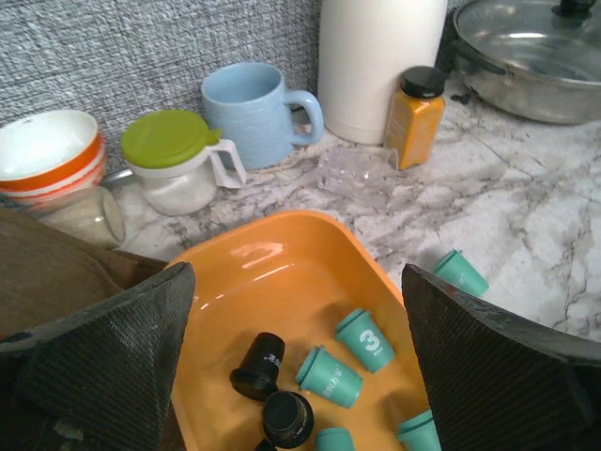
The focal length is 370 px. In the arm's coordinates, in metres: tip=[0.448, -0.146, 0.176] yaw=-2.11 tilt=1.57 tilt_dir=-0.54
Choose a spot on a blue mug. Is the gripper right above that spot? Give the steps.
Blue mug: at (240, 86)
Where the gripper would land: (295, 379)
Error right in the picture ≈ -0.067 m
Error up in the picture ≈ 0.322 m
Picture right, in the arm's axes = (cos(yaw), sin(yaw)) = (cos(-2.11), sin(-2.11)) = (-0.513, -0.858)
Picture up, in the arm's axes = (-sin(yaw), cos(yaw)) = (0.858, -0.513)
Move = error right · picture right + error up · picture up = -0.067 · (-0.513, -0.858) + 0.322 · (0.858, -0.513) = (0.311, -0.108) m
Target = tip + move = (0.448, -0.146) + (0.311, -0.108) = (0.759, -0.254) m
Distance to move = √(0.311² + (-0.108)²) = 0.329 m
Lined up (within 0.02 m)? 0.329 ≥ 0.02, so no
